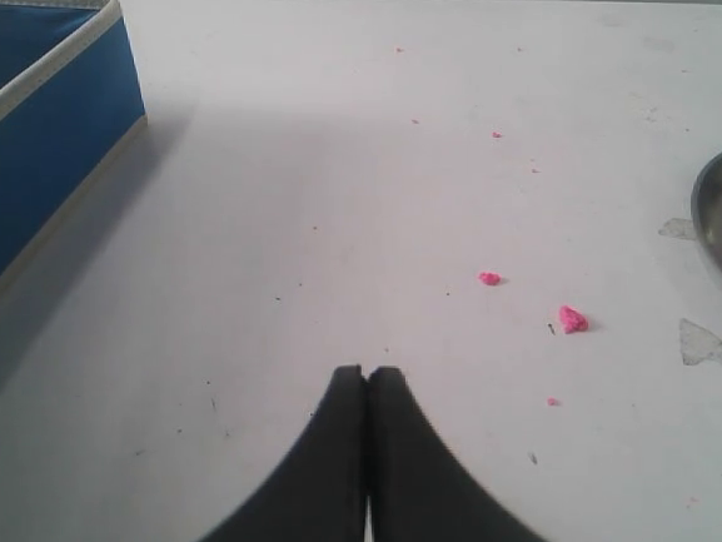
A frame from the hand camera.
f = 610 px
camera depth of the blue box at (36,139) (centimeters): 31.3
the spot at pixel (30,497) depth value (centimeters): 24.5
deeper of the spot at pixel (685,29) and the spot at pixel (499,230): spot at pixel (685,29)
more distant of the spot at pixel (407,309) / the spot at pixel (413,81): spot at pixel (413,81)
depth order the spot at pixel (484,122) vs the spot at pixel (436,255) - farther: spot at pixel (484,122)
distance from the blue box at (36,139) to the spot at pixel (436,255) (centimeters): 21.9
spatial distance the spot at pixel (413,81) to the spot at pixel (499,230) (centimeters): 20.0
